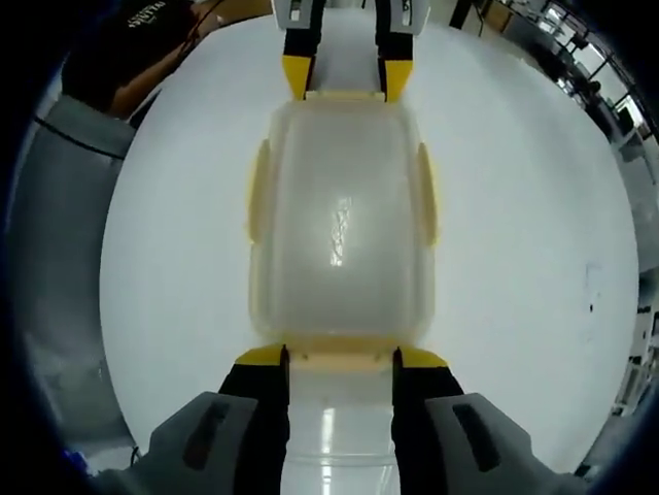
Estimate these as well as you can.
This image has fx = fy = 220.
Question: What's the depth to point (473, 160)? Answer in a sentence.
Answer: The depth is 142 millimetres.

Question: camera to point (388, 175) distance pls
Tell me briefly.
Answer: Somewhere near 138 millimetres.

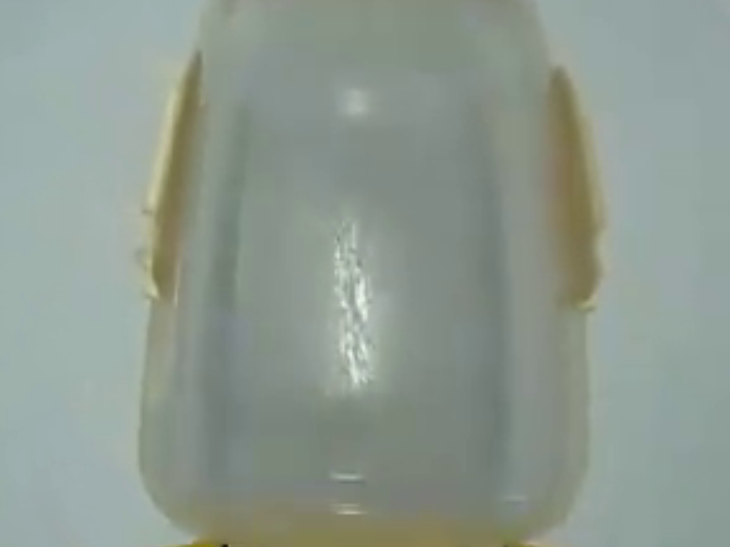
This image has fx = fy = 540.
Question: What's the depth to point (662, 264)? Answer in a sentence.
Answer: The depth is 210 millimetres.

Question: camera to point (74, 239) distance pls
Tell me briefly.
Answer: Somewhere near 204 millimetres.

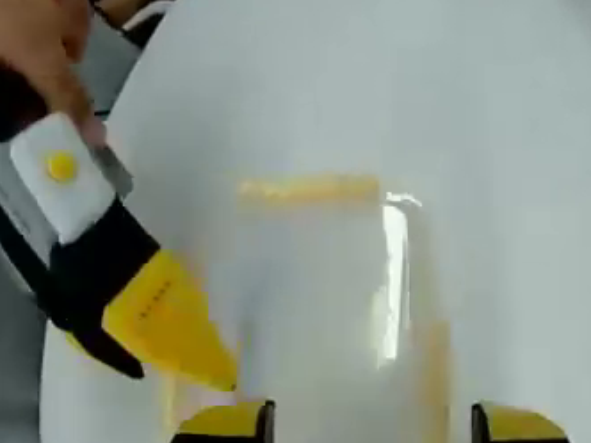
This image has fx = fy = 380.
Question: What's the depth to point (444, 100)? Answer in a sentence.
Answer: The depth is 249 millimetres.

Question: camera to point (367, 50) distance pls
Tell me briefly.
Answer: Somewhere near 290 millimetres.

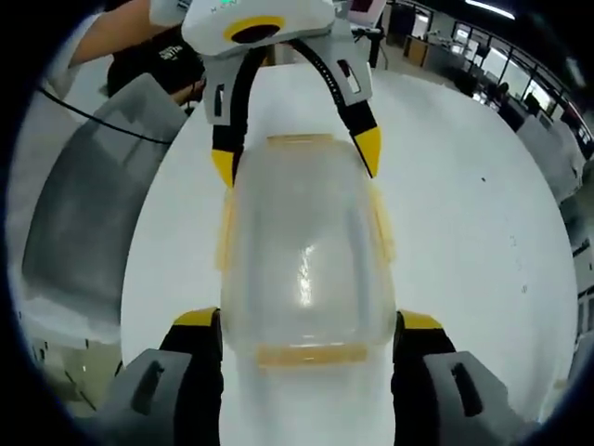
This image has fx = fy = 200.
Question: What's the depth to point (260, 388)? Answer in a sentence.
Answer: The depth is 134 millimetres.

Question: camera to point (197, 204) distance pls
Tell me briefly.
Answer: Somewhere near 226 millimetres.

